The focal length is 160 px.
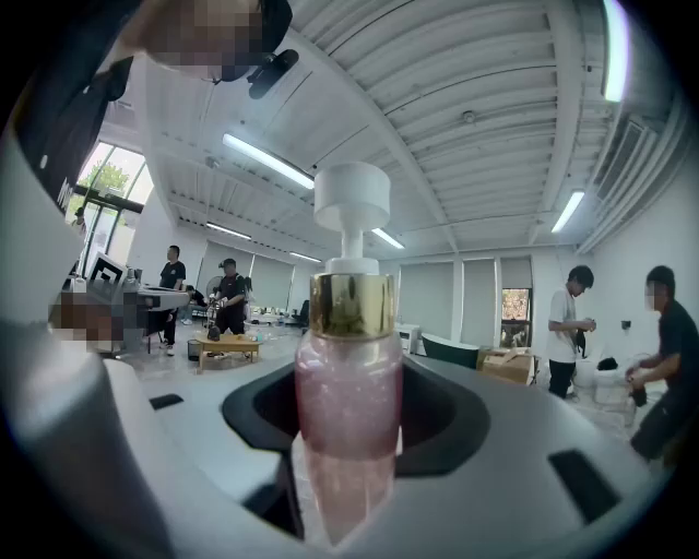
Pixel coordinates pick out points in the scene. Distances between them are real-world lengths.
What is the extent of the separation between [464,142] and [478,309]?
11.615 ft

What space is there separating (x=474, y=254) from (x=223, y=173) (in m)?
5.25

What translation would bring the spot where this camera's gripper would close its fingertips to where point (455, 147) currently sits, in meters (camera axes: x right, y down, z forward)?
(1.087, -1.418, 1.221)

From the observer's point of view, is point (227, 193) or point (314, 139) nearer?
point (314, 139)

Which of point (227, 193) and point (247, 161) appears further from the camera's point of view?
point (227, 193)

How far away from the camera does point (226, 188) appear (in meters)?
2.33

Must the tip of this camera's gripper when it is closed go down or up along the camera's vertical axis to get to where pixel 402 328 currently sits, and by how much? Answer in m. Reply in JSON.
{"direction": "down", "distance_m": 1.255}

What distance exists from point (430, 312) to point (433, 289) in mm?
612

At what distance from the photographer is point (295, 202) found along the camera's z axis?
2.60 metres

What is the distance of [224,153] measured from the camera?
1.57m

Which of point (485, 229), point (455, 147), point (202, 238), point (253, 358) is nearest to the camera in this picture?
point (455, 147)

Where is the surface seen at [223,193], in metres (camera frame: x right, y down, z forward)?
(-2.524, -1.580, 2.483)

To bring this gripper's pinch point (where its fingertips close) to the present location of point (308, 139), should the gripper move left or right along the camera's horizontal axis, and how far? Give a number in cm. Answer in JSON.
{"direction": "left", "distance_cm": 50.6}

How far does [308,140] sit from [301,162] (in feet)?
1.23

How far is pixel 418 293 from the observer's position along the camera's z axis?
438.6cm

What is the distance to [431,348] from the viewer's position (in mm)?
3181

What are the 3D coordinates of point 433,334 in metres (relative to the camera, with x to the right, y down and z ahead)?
(2.030, 1.525, 3.903)

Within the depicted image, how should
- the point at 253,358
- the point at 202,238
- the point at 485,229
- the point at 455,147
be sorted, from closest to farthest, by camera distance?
the point at 455,147, the point at 253,358, the point at 485,229, the point at 202,238

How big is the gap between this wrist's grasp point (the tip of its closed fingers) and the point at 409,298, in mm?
4726

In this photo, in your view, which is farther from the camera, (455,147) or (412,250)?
(412,250)

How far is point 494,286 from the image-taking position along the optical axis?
10.476 ft

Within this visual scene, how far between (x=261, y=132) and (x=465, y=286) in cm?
480.5

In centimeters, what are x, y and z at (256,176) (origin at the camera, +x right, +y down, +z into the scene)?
(-149.4, -151.3, 206.3)

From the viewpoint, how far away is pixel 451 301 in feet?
12.43

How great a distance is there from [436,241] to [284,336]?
4.83 metres

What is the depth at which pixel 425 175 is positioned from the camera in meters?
1.84

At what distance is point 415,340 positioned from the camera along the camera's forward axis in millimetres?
3888
